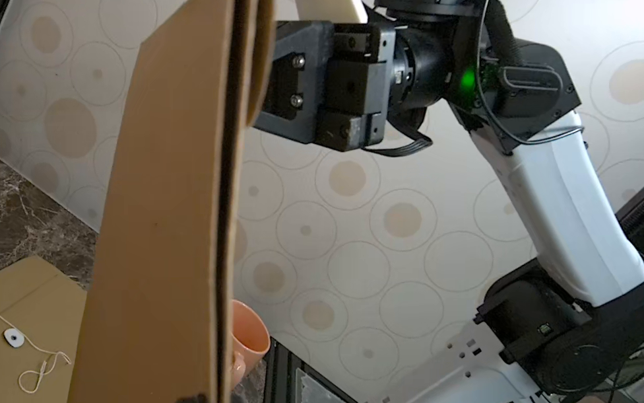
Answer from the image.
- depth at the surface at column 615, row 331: 45.0 centimetres
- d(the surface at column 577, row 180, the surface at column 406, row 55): 17.2 centimetres
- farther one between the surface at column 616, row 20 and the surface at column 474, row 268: The surface at column 474, row 268
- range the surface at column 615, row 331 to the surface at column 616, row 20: 45.5 centimetres
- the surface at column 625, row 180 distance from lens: 78.9 centimetres
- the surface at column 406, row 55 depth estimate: 31.4 centimetres
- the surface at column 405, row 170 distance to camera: 77.4 centimetres
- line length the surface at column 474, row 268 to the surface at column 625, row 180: 23.8 centimetres
